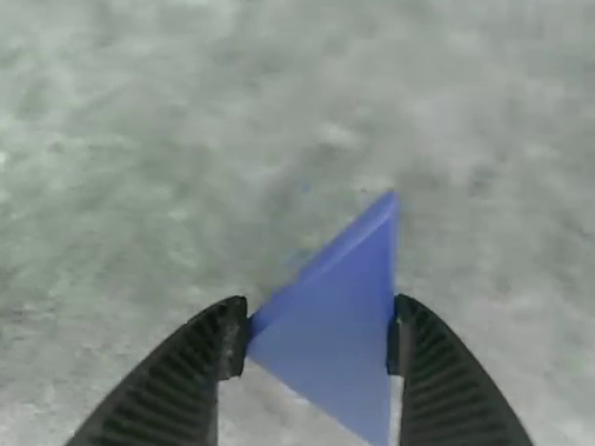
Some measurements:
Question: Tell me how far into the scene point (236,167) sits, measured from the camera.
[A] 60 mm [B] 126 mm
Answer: [B]

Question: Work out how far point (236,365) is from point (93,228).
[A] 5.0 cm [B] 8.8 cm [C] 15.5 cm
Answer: [A]

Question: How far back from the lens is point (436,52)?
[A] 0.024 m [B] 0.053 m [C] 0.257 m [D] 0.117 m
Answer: [D]

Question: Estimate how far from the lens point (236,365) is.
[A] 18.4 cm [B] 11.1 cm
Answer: [B]

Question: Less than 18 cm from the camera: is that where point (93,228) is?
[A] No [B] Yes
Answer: [B]

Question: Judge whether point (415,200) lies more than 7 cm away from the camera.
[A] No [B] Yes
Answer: [B]

